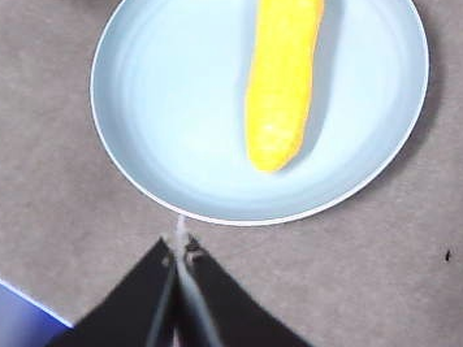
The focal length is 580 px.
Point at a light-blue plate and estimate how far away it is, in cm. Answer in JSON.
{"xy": [172, 61], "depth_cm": 38.6}
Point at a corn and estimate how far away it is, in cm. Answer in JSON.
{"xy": [290, 3], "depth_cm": 34.1}
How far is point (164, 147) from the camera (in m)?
0.363
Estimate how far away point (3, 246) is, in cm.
36.8
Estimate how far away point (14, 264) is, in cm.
36.1
